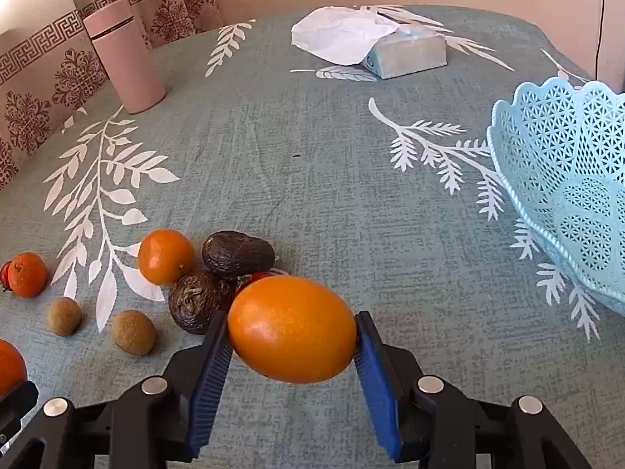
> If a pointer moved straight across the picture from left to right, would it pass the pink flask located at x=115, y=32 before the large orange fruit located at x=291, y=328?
yes
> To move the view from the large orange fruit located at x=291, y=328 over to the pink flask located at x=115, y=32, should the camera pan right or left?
left
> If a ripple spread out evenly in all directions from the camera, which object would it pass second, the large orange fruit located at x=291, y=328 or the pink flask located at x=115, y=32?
the pink flask
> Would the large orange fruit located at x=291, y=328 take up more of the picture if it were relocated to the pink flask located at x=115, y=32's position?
no
